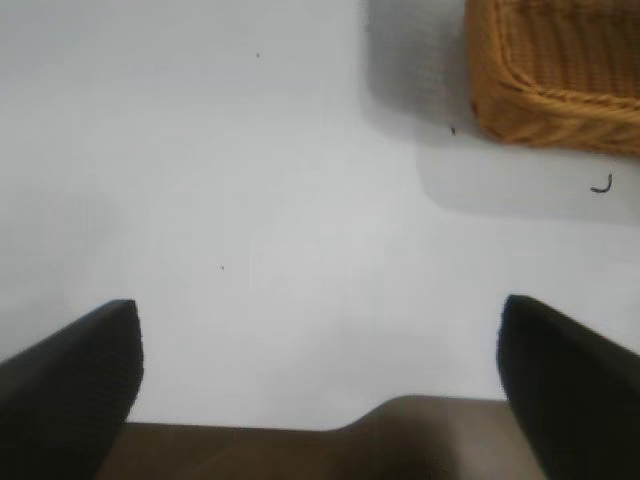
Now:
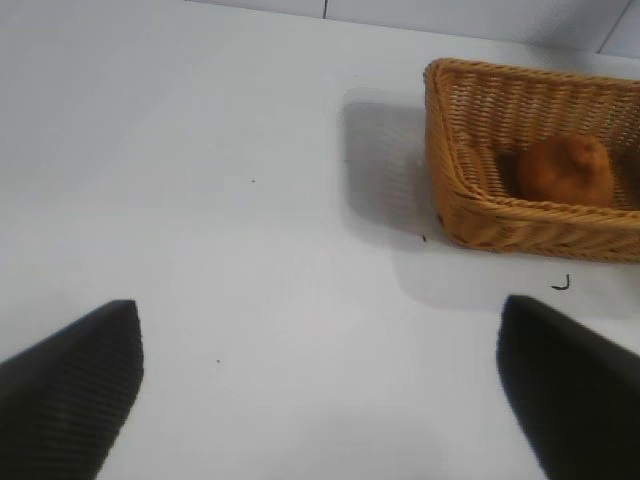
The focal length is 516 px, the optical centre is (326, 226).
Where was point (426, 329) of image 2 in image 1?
[447, 235]
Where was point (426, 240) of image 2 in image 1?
[455, 132]
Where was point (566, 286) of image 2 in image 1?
[606, 188]
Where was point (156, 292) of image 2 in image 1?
[150, 187]
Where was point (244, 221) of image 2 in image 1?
[247, 104]
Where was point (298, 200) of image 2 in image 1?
[310, 79]
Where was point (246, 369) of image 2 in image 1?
[250, 275]
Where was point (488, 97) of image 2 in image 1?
out of view
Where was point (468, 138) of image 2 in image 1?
[518, 1]
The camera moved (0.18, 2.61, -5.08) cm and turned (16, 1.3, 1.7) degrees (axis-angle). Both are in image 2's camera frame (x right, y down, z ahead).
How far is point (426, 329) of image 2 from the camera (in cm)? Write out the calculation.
In image 1: (447, 235)
Lens distortion: small
Without the rotation = (447, 235) rotated by (-16, -1.3, -1.7) degrees = (442, 380)
Parallax in y = 380 − 329 = 51 px
Pixels from centre = 380 − 226 = 154 px
Depth = (focal length × move down − pixels from centre × move ahead) ÷ parallax = (516 × 2.61 − 154 × (-5.08)) ÷ 51 = (1346.76 − (-782.32)) ÷ 51 = 2129.08 ÷ 51 = 41.7 cm
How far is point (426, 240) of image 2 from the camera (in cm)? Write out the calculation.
In image 1: (455, 132)
Lens distortion: small
Without the rotation = (455, 132) rotated by (-16, -1.3, -1.7) degrees = (440, 274)
Parallax in y = 274 − 240 = 34 px
Pixels from centre = 274 − 226 = 48 px
Depth = (focal length × move down − pixels from centre × move ahead) ÷ parallax = (516 × 2.61 − 48 × (-5.08)) ÷ 34 = (1346.76 − (-243.84)) ÷ 34 = 1590.6 ÷ 34 = 46.8 cm
